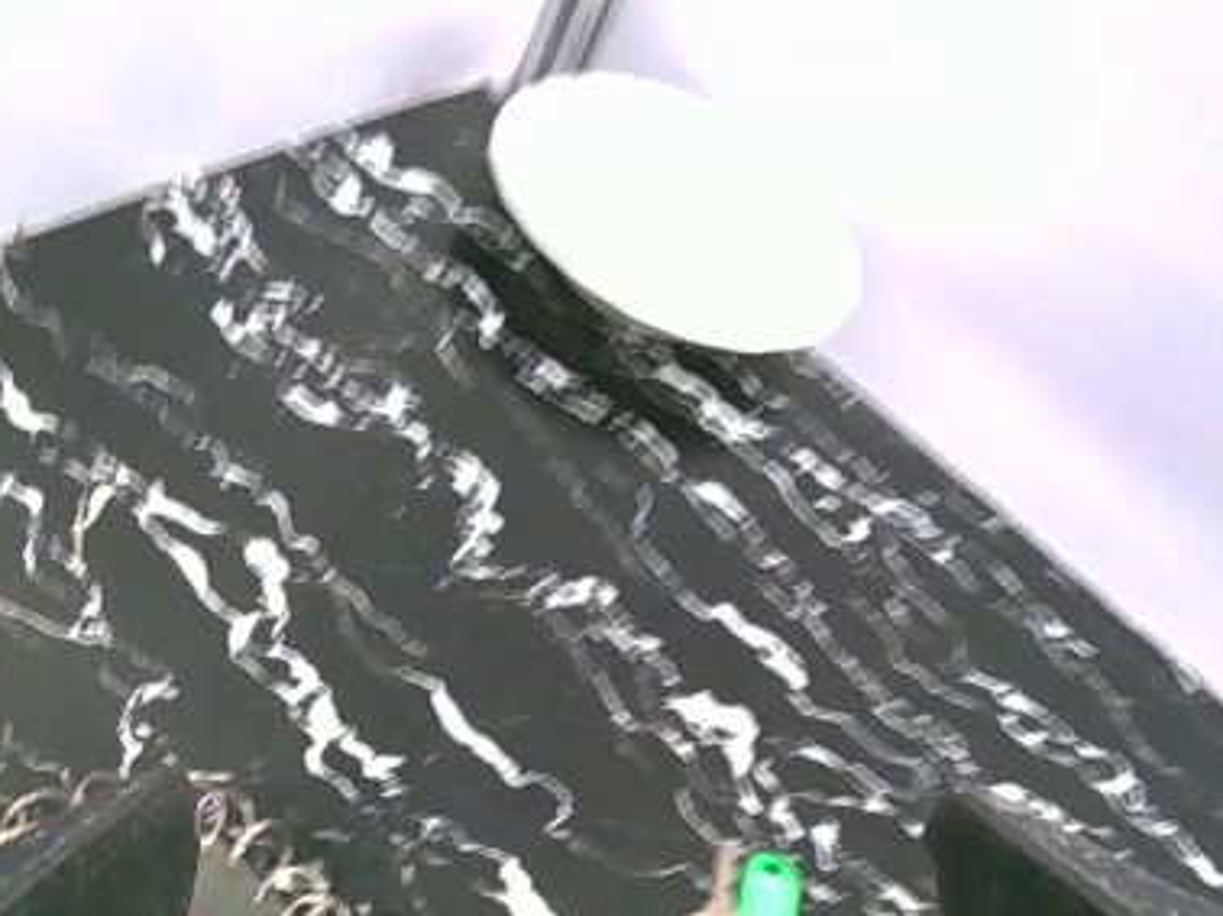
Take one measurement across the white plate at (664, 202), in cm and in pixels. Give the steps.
Physical size ≈ 21.2 cm
Edge pixels: (488, 133), (859, 295)
Size in pixels = √((859 − 488)² + (295 − 133)²) = 405 px
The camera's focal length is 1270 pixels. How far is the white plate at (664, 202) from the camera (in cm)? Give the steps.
Depth = focal length × physical size / size in pixels = 1270 × 21.2 / 405 = 66.5 cm
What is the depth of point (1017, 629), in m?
0.638
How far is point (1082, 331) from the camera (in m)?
0.679
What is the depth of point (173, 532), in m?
0.475
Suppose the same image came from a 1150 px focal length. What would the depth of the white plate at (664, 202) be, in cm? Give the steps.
Depth = focal length × physical size / size in pixels = 1150 × 21.2 / 405 = 60.2 cm
